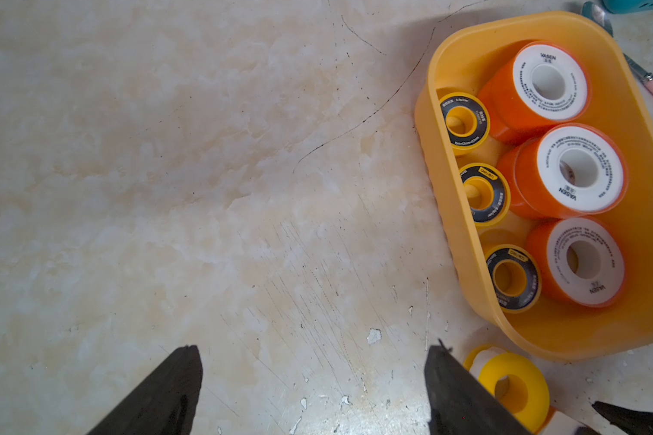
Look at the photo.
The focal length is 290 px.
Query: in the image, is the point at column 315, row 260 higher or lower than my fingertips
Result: In the image, the point at column 315, row 260 appears higher than the fingertips.
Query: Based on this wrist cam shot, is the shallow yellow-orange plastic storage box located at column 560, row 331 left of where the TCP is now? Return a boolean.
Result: False
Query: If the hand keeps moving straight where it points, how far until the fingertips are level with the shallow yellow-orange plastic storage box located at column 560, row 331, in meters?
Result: Estimated 0.098 meters.
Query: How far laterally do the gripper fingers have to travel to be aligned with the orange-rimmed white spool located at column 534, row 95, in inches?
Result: 7.4 inches right to line up with the orange-rimmed white spool located at column 534, row 95.
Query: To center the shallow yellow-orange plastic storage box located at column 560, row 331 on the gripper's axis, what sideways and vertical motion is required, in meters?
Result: Aligning the claw with the shallow yellow-orange plastic storage box located at column 560, row 331 in the gripper's frame takes 0.200 meters right and 0.099 meters down.
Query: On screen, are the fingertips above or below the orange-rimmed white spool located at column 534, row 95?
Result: The fingertips appear below the orange-rimmed white spool located at column 534, row 95 in the picture.
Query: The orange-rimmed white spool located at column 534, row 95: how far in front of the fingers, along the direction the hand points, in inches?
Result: Around 7.3 inches forward.
